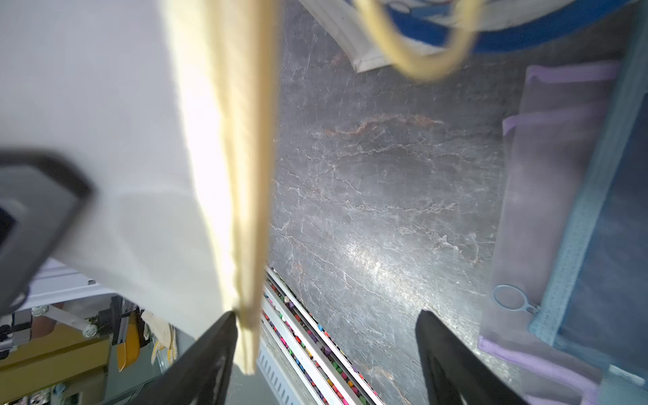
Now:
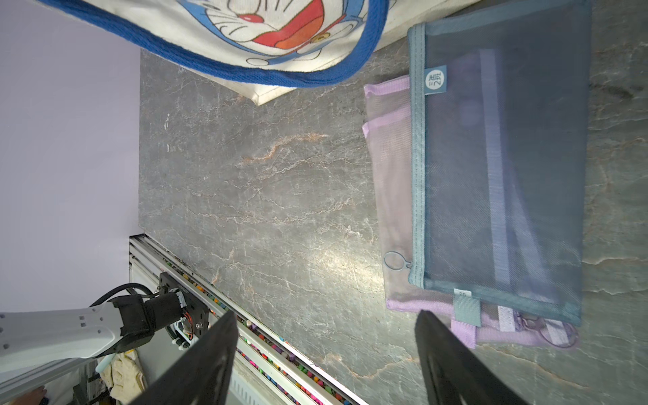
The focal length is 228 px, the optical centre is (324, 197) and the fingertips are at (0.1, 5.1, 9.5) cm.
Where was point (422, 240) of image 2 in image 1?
[570, 286]
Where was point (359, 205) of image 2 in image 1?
[467, 215]
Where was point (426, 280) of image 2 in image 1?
[559, 337]
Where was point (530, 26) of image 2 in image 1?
out of view
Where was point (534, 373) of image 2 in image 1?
out of view
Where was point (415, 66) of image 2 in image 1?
[640, 48]
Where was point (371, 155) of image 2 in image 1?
[505, 159]
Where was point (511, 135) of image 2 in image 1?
out of view
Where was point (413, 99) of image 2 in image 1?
[623, 94]
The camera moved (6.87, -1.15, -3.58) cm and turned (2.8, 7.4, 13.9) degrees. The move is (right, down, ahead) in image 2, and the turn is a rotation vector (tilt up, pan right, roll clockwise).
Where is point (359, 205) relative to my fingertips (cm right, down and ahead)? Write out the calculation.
Match in image 1: (467, 215)
Lens distortion: small
With the camera's turn undone = (467, 215) rotated by (-2.8, -7.4, -13.9) degrees = (431, 195)
Parallax in x = 431 - 359 = 72 px
Pixels from centre = 431 - 324 = 107 px
Depth = (focal length · move right - pixels from centre · move ahead) / parallax = (228 · 6.87 - 107 · (-3.58)) / 72 = (1566.36 - (-383.06)) / 72 = 1949.42 / 72 = 27.1 cm
Right of the camera = (x - centre x) · depth / focal length = (359 - 324) · 27.1 / 228 = 4.2 cm
Down from the camera = (y - centre y) · depth / focal length = (205 - 197) · 27.1 / 228 = 1.0 cm
Offset = (right, down, depth) - fingertips = (4.2, 1.0, 27.1) - (0.1, 5.1, 9.5) = (4.1, -4.1, 17.6) cm
Would the fingertips close on that exact spot? no
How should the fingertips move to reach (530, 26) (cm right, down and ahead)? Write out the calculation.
Match in image 1: out of view, so can't triangulate
Depth by eye ≈ 18.0 cm
Right of the camera ≈ 16.4 cm
Down from the camera ≈ -12.7 cm
Offset = (right, down, depth) - fingertips = (16.4, -12.7, 18.0) - (0.1, 5.1, 9.5) = (16.3, -17.8, 8.5) cm
Would the fingertips close on that exact spot? no
